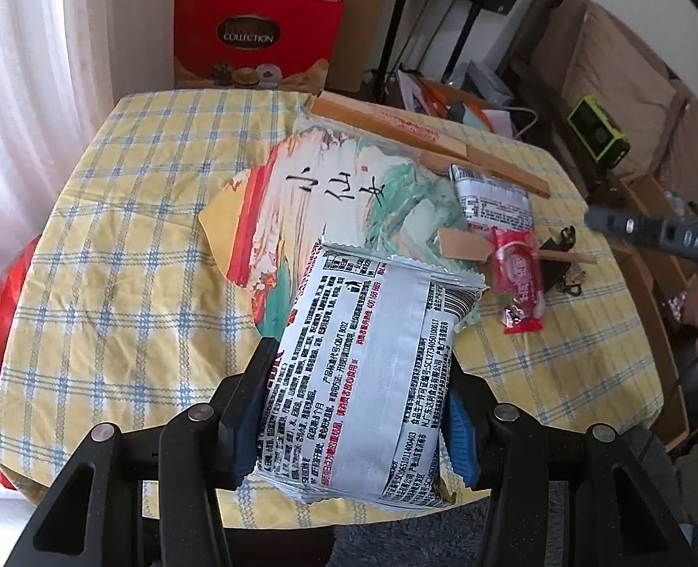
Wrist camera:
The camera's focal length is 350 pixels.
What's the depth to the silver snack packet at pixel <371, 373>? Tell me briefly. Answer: About 9.9 cm.
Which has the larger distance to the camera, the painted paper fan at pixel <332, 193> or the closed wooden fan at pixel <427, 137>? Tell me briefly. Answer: The closed wooden fan, it's more distant.
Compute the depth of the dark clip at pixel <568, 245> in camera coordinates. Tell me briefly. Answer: Somewhere near 29.7 cm.
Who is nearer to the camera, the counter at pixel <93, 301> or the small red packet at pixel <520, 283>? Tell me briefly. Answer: The counter is closer to the camera.
